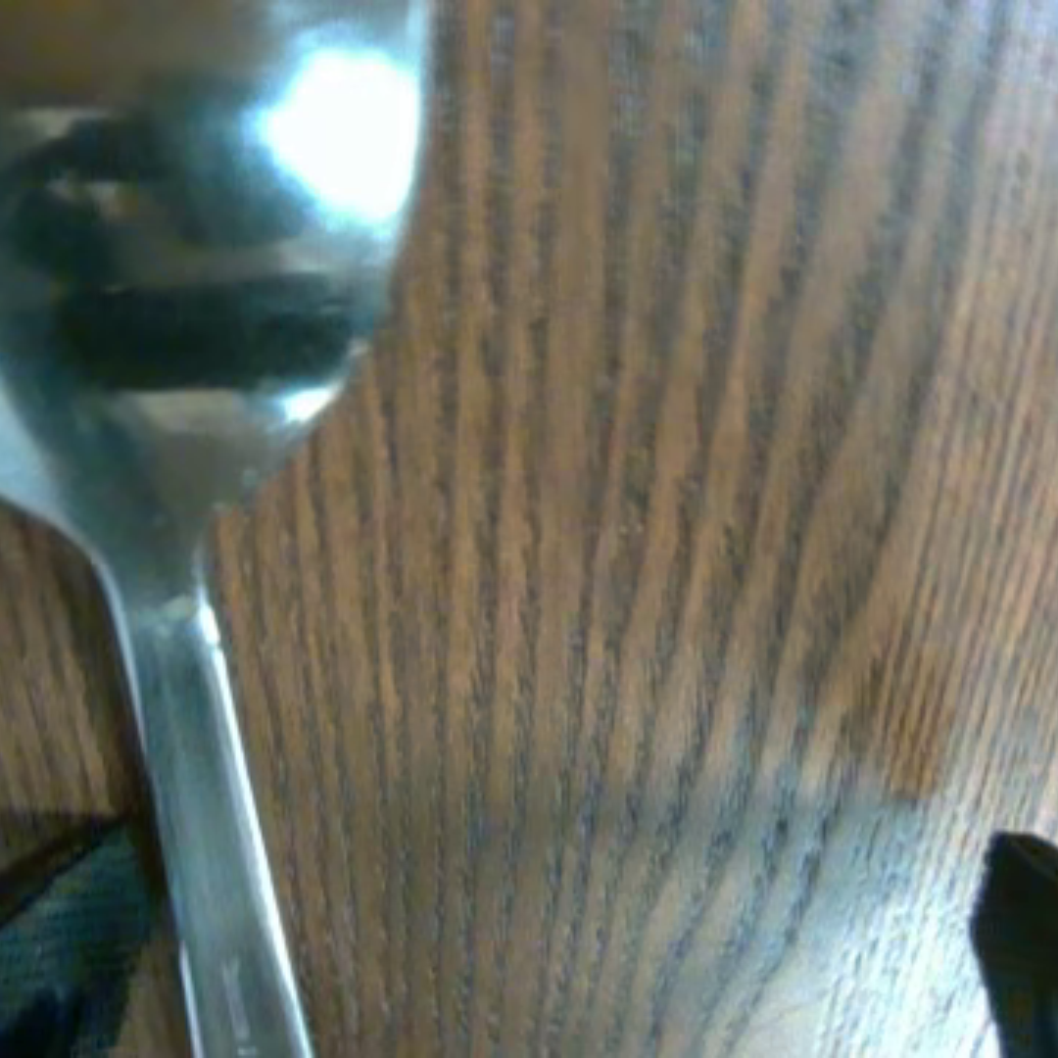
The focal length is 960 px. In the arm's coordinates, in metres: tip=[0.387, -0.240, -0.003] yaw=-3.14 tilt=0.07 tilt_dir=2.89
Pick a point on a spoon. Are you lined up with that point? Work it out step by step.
Spoon: pixel (63, 195)
Spot straight below the gripper: (548, 841)
Error right in the picture ≈ -0.033 m
Error up in the picture ≈ 0.064 m
Picture right, in the arm's axes = (cos(yaw), sin(yaw)) = (cos(-3.14), sin(-3.14)) = (-1.000, -0.002)
Picture up, in the arm's axes = (-sin(yaw), cos(yaw)) = (0.002, -1.000)
Move = error right * picture right + error up * picture up = -0.033 * (-1.000, -0.002) + 0.064 * (0.002, -1.000) = (0.033, -0.064) m
New position = tip + move = (0.387, -0.240) + (0.033, -0.064) = (0.420, -0.304) m
Distance to move = sqrt(0.033^2 + (-0.064)^2) = 0.072 m
Lined up (within 0.02 m)? 0.072 >= 0.02, so no
